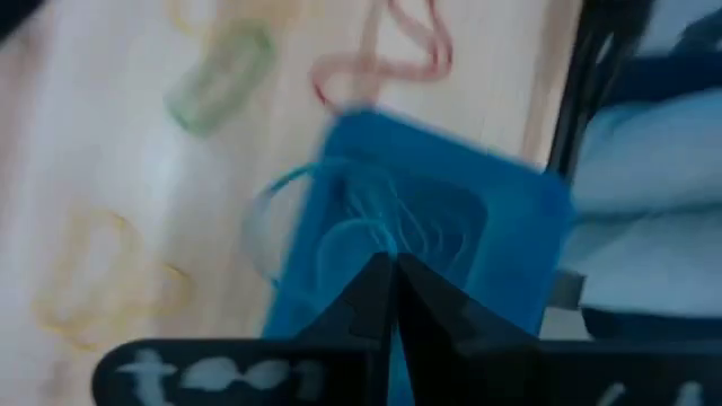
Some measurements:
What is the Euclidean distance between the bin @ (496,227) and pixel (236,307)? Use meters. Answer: ~0.164m.
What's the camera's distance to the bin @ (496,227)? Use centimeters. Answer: ~22.0cm.
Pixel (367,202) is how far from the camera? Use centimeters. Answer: ~22.5cm.
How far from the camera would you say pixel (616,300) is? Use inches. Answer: ~9.9in.
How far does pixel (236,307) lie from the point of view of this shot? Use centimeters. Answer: ~22.0cm.
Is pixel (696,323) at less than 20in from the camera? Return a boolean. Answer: True
